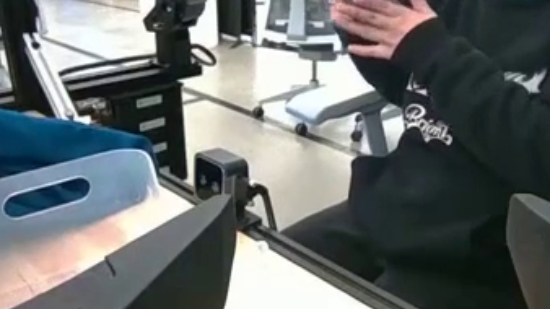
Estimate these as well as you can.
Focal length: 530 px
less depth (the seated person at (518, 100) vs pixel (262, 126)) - The seated person at (518, 100).
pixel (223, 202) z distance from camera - 10.3 centimeters.
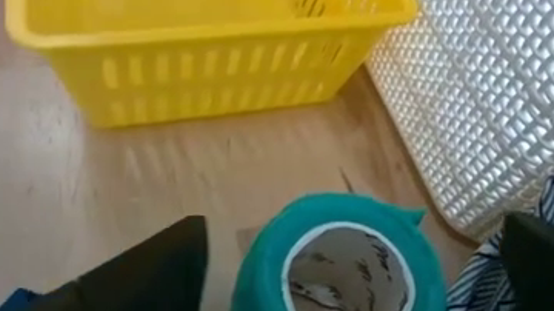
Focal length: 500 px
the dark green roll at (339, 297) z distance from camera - 15.0 centimeters.
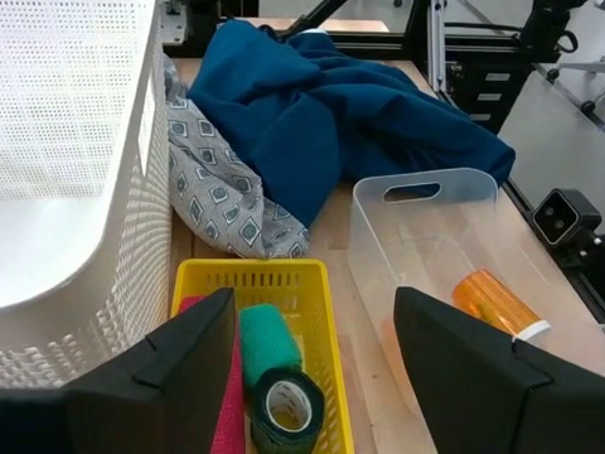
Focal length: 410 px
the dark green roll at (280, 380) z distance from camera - 25.2 centimeters.
